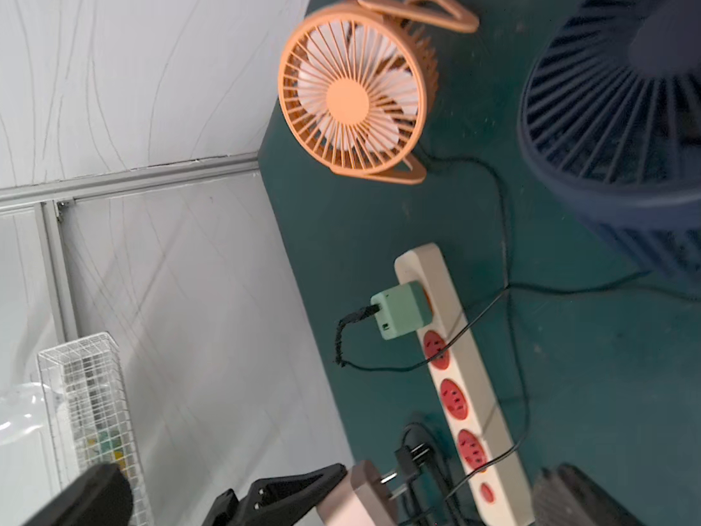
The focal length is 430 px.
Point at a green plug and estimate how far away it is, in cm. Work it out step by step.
Pixel: (405, 312)
Edges: (375, 318), (428, 300)
Size in the image = √((428 - 375)² + (318 - 300)²) = 56 px
True size ≈ 5.2 cm
Distance = focal length · true size / size in the image = 430 · 5.2 / 56 = 39.9 cm
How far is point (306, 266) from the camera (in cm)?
75.0
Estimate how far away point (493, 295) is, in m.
0.376
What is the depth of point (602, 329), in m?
0.292
